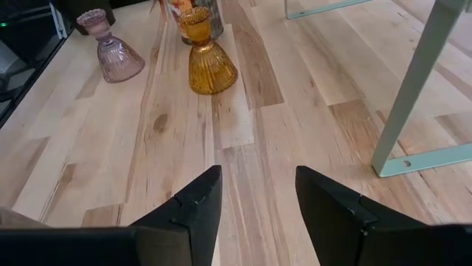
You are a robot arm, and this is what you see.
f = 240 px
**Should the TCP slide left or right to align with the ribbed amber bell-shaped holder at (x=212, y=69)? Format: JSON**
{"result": "left"}

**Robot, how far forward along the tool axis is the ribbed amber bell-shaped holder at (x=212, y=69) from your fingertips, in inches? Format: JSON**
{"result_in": 9}

